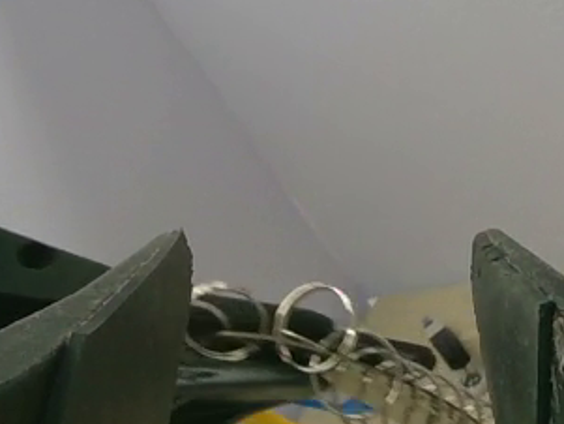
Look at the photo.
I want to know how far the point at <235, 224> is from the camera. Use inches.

Its depth is about 40.7 inches.

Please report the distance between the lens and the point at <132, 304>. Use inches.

Looks like 4.5 inches.

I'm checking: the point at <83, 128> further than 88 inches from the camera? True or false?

false

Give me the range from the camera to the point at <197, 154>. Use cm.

101.6 centimetres, roughly.

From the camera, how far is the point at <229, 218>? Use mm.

The point at <229, 218> sits about 1029 millimetres away.

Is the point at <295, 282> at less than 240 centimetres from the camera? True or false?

true

